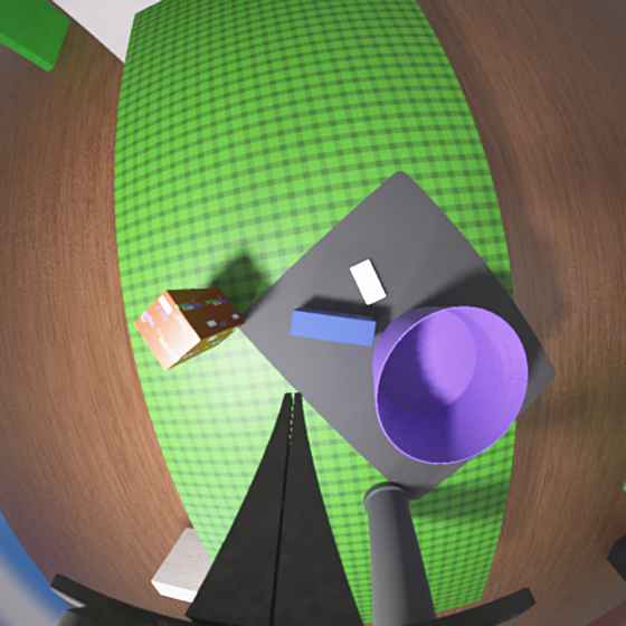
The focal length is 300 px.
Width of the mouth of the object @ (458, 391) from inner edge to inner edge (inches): 8
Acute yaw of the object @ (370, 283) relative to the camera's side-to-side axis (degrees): 64
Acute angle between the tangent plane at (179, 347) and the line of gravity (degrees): 89
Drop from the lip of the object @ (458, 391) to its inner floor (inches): 6
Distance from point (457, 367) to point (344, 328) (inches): 9
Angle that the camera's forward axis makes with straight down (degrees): 8
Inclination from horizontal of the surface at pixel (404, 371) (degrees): 0
